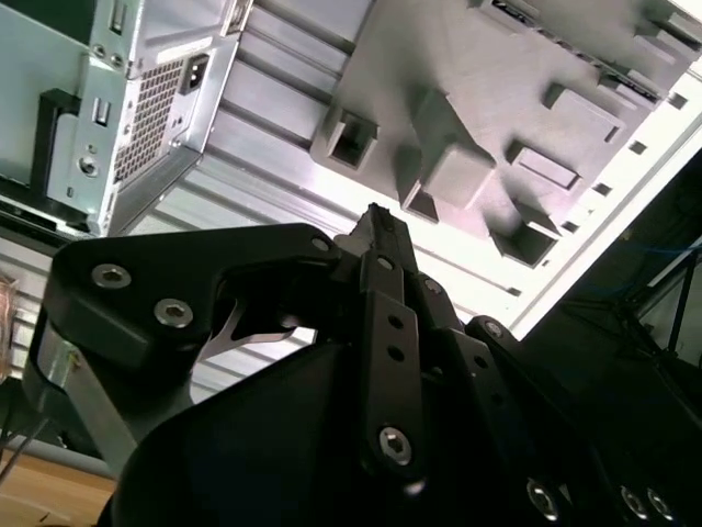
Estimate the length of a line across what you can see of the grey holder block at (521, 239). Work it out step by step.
Real size ≈ 4.7 cm
Opposite edges: (507, 257), (544, 214)
Size in pixels = √((544 − 507)² + (257 − 214)²) = 57 px
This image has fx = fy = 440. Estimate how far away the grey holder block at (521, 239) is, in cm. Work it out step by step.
Distance = focal length × real size / size in pixels = 440 × 4.7 / 57 = 36.3 cm
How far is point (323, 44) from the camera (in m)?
0.31
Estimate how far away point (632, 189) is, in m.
0.36
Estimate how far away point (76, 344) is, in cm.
7.5
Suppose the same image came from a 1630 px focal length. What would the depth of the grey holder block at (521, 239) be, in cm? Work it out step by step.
Distance = focal length × real size / size in pixels = 1630 × 4.7 / 57 = 134.4 cm
